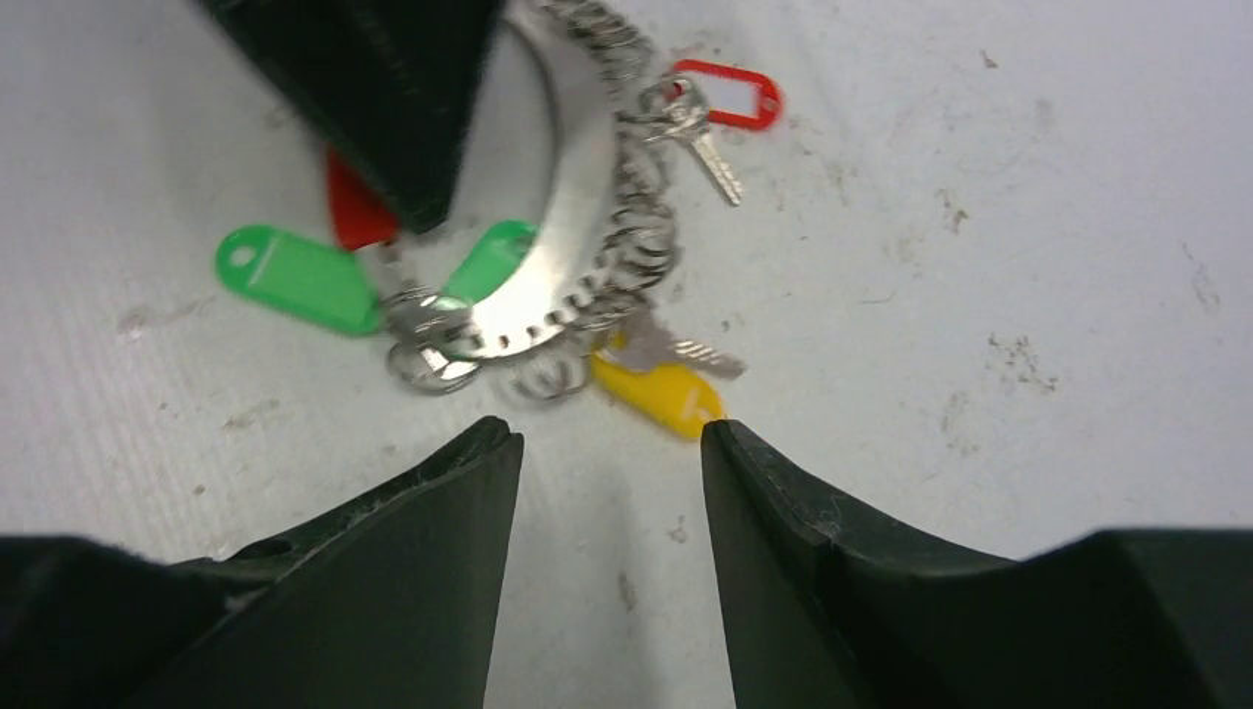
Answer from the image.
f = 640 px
If this image were projected onto a see-through screen, is the red segment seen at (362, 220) on the right or left for viewers on the projector's side?
(1) left
(2) right
Answer:
1
Where should a highlight box go to cover the red segment, right or left?
(1) left
(2) right
Answer:
1
From the camera's view, is it untrue that the yellow-tagged key seen at (667, 392) is not to the left of the green-tagged key seen at (293, 273)?
(1) yes
(2) no
Answer:
2
Dragging the mouse pointer from the yellow-tagged key seen at (667, 392) to the green-tagged key seen at (293, 273) in this image, which way would it move, right or left?
(1) right
(2) left
Answer:
2
In pixel coordinates where y counts downward from the top row, which of the green-tagged key seen at (293, 273) or the yellow-tagged key seen at (667, 392) has the smaller y value?
(1) the yellow-tagged key
(2) the green-tagged key
Answer:
2
Which has less clearance from the photo's bottom edge, the red segment or the yellow-tagged key seen at (667, 392)?
(1) the yellow-tagged key
(2) the red segment
Answer:
1
